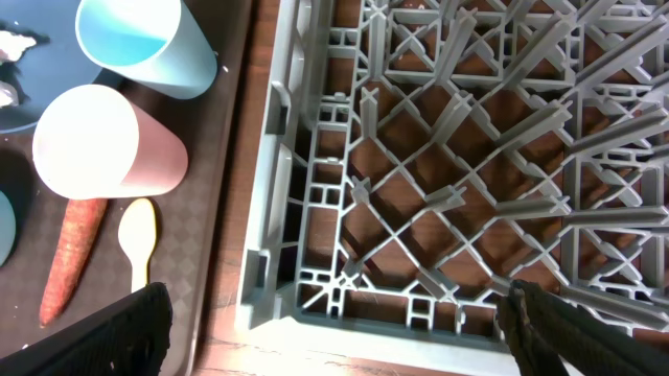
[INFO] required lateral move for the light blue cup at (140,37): left
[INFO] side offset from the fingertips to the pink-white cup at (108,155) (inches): left: 5.8
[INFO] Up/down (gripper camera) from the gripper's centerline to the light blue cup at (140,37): up
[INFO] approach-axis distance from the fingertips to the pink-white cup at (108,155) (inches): 5.4
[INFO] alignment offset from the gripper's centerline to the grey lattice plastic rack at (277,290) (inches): left: 1.5, down: 3.5
